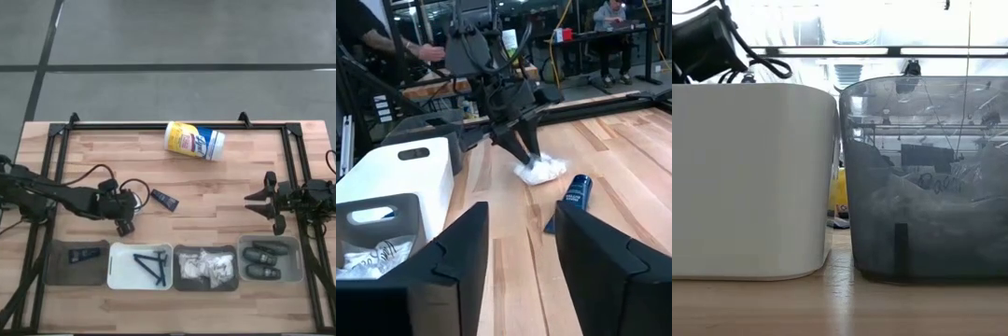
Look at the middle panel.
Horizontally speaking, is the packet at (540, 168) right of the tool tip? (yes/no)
Yes

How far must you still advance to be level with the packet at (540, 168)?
36.5 centimetres

